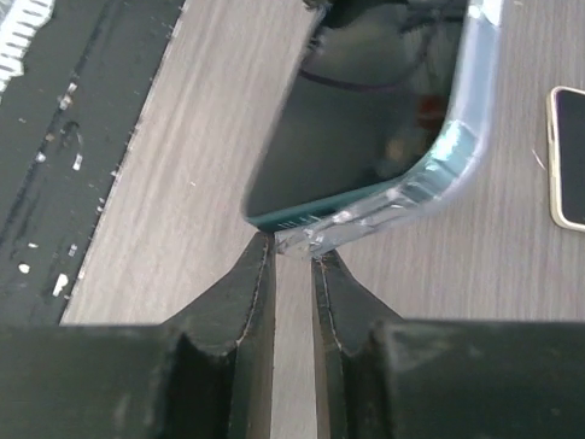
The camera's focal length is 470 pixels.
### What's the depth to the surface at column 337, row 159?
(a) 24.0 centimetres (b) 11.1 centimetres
b

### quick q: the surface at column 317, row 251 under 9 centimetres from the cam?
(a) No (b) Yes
a

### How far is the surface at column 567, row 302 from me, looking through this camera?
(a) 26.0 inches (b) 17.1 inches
b

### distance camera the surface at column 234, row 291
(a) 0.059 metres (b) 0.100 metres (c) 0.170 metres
b

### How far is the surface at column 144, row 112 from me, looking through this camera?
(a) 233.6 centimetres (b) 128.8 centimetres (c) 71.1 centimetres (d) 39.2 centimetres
d

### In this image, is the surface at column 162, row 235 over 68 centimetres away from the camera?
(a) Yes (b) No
b

